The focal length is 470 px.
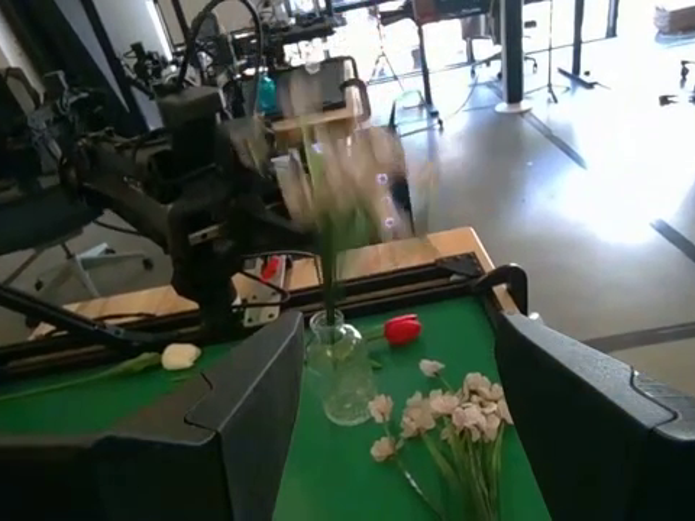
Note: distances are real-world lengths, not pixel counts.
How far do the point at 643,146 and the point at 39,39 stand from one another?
4292mm

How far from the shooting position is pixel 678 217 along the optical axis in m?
2.101

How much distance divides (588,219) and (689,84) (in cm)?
199.2

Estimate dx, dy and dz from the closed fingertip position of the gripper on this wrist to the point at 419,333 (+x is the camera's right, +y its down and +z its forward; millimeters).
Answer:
(76, 75, 483)

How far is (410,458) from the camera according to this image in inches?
18.16

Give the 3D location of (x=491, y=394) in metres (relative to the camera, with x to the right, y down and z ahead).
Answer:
(0.150, 0.139, 0.481)

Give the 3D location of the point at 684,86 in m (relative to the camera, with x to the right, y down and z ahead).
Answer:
(2.502, -1.295, 3.328)

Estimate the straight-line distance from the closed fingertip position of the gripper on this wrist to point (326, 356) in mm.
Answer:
378

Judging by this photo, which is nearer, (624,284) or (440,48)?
(624,284)

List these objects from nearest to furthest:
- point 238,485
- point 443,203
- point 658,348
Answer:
point 238,485
point 658,348
point 443,203

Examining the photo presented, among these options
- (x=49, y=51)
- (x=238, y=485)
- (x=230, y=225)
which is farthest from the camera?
(x=49, y=51)

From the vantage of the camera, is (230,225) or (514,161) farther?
(514,161)

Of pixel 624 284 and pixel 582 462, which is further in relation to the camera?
pixel 624 284

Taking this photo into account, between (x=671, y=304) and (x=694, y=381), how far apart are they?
380 mm

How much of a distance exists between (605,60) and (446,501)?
4.960 m

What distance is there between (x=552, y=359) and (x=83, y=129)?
6.544 feet

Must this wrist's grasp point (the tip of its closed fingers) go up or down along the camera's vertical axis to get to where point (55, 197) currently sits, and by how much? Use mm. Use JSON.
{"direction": "up", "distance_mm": 324}

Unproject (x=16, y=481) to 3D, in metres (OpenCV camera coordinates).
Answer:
(-0.024, 0.016, 0.035)

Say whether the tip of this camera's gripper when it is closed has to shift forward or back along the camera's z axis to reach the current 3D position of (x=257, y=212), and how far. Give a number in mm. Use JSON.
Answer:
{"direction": "forward", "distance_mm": 323}

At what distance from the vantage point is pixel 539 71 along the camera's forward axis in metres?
4.104

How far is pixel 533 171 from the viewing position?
2811 millimetres

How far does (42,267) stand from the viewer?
9.424ft

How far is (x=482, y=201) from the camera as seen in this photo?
103.50 inches

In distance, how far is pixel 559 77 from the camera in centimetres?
419.2

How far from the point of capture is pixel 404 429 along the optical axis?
1.570ft

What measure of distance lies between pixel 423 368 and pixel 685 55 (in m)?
4.721

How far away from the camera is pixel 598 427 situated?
0.069 m
